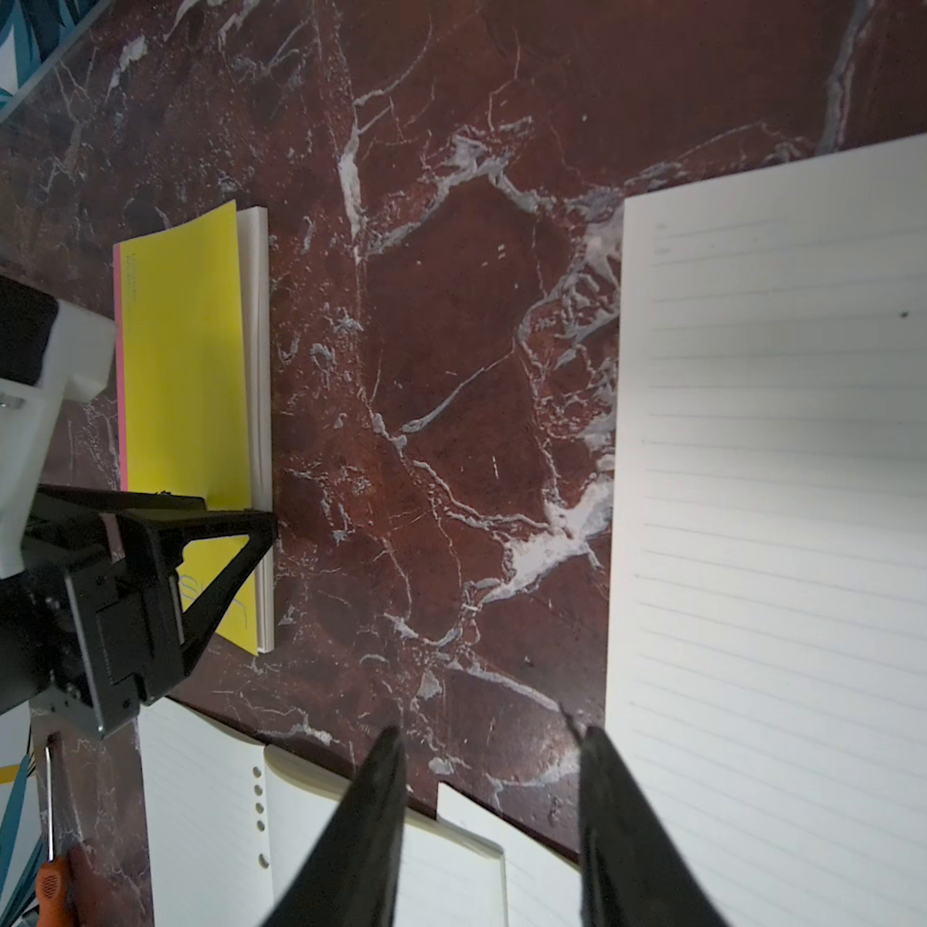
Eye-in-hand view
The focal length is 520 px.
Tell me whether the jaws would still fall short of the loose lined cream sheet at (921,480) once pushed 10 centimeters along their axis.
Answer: Nope
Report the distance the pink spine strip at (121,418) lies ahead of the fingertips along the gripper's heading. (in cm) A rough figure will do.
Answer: Roughly 26 centimeters
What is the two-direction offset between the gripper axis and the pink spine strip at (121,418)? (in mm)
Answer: 250 millimeters left, 47 millimeters down
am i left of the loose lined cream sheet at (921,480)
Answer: Yep
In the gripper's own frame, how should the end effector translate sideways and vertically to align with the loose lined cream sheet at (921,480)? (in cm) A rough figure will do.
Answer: 11 centimeters right, 3 centimeters up
